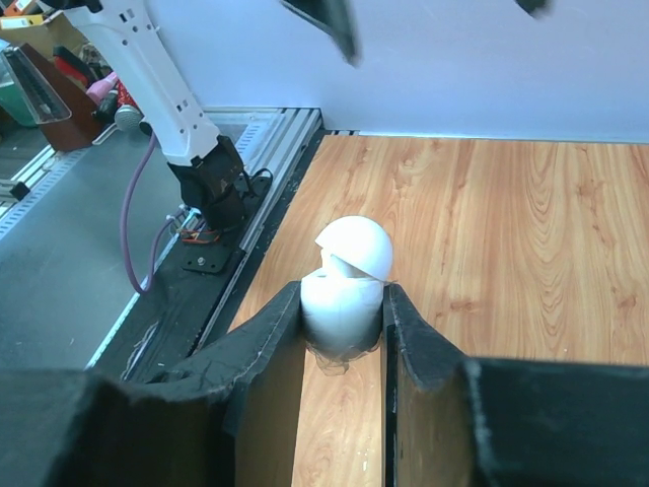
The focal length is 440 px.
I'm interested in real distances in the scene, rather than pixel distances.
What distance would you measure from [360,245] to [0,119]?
3.609m

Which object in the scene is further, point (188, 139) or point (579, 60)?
point (579, 60)

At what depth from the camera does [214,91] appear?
91.4 cm

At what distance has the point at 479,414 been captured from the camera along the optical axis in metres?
0.031

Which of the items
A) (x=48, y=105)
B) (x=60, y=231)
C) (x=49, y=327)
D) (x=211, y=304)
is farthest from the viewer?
(x=48, y=105)

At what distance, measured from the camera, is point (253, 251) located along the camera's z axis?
65.8 centimetres

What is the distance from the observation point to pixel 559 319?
47.3 cm

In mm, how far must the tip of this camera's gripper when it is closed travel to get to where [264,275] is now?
474

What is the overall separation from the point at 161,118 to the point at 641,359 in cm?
59.4

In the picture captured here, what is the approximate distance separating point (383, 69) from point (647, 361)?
0.583m

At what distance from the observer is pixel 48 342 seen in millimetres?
618

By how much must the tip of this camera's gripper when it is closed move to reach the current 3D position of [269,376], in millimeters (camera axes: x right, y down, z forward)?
(-16, 9, -64)

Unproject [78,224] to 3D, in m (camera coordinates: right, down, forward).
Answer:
(-0.422, -0.033, 0.779)

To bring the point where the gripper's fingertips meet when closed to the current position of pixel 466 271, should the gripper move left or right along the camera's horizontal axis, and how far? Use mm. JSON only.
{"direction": "right", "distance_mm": 177}

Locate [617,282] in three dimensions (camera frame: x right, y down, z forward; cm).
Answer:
(34.4, 4.6, 48.5)

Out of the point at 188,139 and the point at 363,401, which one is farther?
the point at 188,139

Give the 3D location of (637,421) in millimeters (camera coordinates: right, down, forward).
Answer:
(22, 13, 29)

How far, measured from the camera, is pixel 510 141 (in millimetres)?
681

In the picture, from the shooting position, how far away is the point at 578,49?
61.5 cm

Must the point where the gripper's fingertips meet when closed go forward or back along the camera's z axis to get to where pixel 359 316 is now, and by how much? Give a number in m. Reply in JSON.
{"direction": "back", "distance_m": 0.033}

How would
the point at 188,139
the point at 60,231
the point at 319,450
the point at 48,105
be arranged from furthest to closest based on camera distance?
the point at 48,105 > the point at 60,231 > the point at 188,139 > the point at 319,450

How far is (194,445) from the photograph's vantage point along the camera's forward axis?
56mm

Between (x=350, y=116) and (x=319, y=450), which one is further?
(x=350, y=116)

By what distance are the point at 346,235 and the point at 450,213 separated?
0.519m

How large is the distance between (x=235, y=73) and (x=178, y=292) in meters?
0.466

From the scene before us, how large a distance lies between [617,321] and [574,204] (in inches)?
7.20

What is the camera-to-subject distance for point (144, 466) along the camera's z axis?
46 mm
